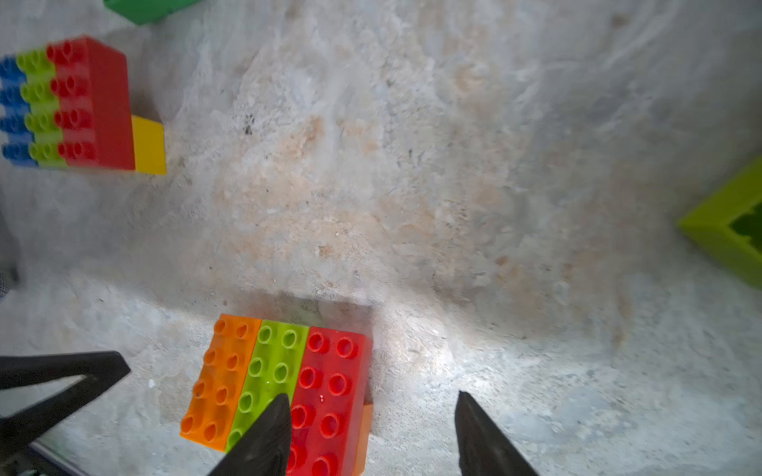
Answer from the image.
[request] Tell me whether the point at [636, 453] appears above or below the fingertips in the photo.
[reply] The point at [636, 453] appears below the fingertips in the photo.
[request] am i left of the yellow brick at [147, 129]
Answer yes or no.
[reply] No
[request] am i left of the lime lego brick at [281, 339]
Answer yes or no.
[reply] No
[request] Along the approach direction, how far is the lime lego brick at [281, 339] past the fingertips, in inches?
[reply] Around 1.7 inches to go.
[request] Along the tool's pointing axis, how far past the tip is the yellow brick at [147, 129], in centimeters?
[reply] 13.2 centimeters or so.
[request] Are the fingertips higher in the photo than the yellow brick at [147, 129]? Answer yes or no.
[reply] No.
